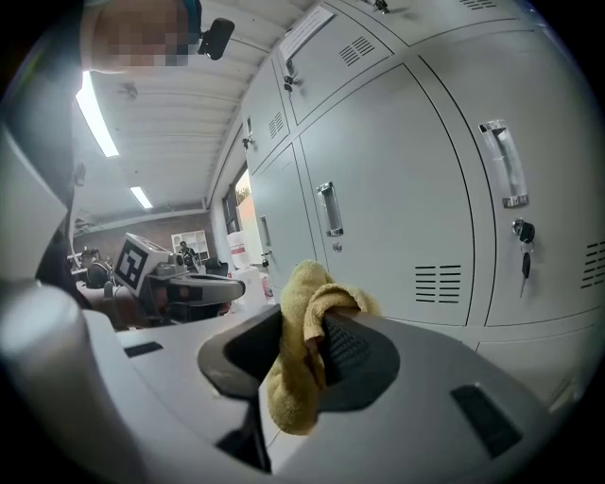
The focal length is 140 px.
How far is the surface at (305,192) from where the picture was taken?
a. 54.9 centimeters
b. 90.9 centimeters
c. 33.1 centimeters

c

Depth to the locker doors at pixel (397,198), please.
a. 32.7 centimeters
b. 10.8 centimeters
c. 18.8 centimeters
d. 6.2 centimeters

c

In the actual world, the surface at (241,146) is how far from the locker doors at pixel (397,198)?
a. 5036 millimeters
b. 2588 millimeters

b

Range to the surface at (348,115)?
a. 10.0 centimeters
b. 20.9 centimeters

b

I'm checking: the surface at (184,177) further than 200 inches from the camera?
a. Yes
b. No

b

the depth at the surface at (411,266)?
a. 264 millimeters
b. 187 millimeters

b

